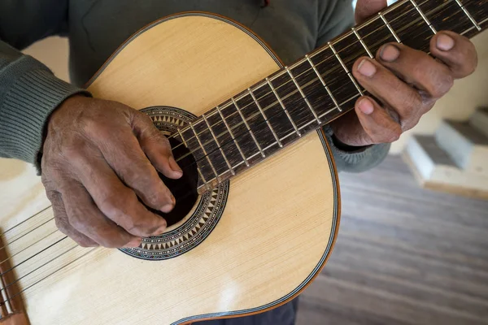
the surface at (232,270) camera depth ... 398 mm
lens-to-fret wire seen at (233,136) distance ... 389 mm
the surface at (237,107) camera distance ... 389 mm
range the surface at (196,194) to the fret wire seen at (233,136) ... 62 mm
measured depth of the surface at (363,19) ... 369 mm
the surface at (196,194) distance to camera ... 399 mm
